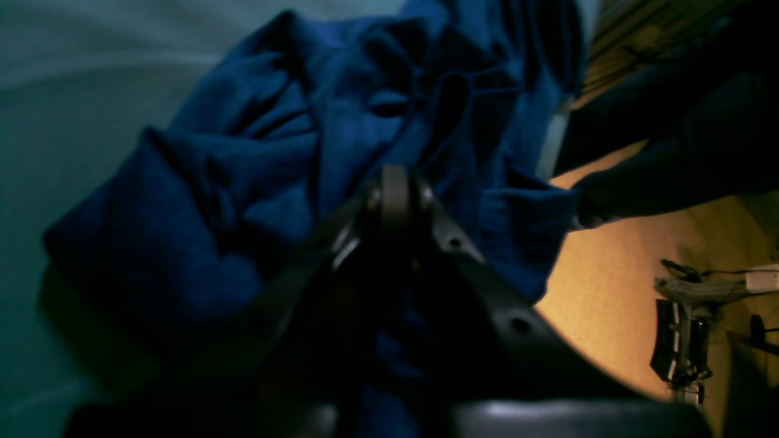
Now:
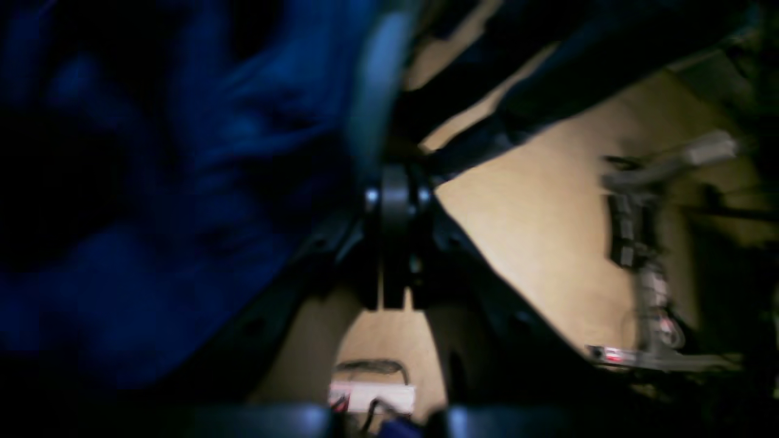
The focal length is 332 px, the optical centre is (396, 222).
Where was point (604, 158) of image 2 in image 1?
[661, 261]
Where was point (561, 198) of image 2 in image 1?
[611, 289]
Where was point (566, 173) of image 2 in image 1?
[621, 266]
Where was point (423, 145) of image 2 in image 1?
hidden
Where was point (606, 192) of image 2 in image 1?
[658, 296]
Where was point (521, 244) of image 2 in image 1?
[564, 323]
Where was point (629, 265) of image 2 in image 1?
[670, 379]
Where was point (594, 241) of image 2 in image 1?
[639, 344]
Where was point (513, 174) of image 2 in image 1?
[569, 254]
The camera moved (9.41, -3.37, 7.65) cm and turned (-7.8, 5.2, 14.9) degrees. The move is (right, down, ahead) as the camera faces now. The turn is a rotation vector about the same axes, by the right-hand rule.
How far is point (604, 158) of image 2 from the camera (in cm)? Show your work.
Match in image 1: (661, 261)
Lens distortion: small
With the camera's turn undone = (661, 261) rotated by (7.8, -5.2, -14.9) degrees = (612, 153)
Disparity in x = 612 - 604 = 8 px, too small to triangulate
Depth ~ 157.9 cm
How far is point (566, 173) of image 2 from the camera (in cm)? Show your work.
Match in image 1: (621, 266)
Lens distortion: small
With the camera's turn undone = (621, 266) rotated by (7.8, -5.2, -14.9) degrees = (578, 168)
Disparity in x = 578 - 566 = 12 px
Pixels from centre = 578 - 396 = 182 px
Depth = (focal length * move right - pixels from centre * move ahead) / disparity = (332 * 9.41 - 182 * 7.65) / 12 = (3124.12 - 1392.3) / 12 = 1731.82 / 12 = 144.3 cm
